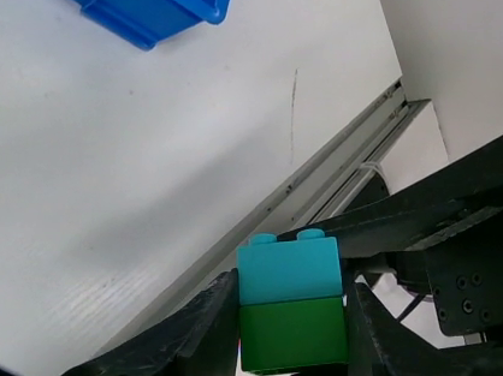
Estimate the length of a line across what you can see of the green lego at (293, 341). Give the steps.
True size ≈ 2.0 cm
Edges: (289, 301), (296, 371)
Size in the image = √((296 − 289)² + (371 − 301)²) = 70 px
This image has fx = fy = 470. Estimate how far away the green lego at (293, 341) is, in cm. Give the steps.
Depth = focal length × true size ÷ size in the image = 470 × 2.0 ÷ 70 = 13.4 cm
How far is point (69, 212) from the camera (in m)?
0.309
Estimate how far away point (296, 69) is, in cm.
48.5
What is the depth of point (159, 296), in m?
0.360
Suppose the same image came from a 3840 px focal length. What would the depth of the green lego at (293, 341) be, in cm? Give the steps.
Depth = focal length × true size ÷ size in the image = 3840 × 2.0 ÷ 70 = 109.7 cm
